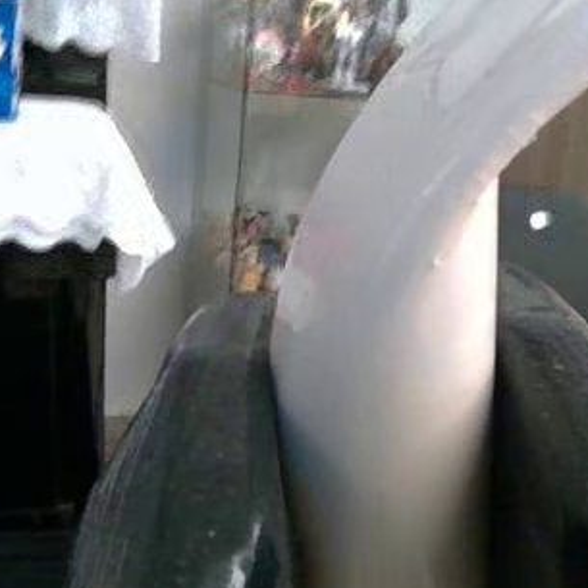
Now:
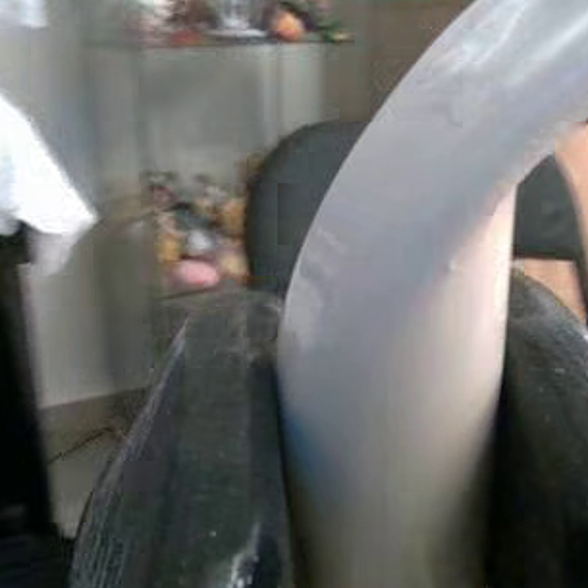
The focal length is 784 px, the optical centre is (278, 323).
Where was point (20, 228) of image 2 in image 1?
[101, 244]
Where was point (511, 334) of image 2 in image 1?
on the gripper
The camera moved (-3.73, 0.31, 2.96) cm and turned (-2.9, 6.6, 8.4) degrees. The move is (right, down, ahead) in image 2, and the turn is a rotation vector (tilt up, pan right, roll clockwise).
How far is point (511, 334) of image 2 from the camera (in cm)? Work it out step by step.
In image 1: it moves with the camera, so can't triangulate
Estimated depth ≈ 7.2 cm
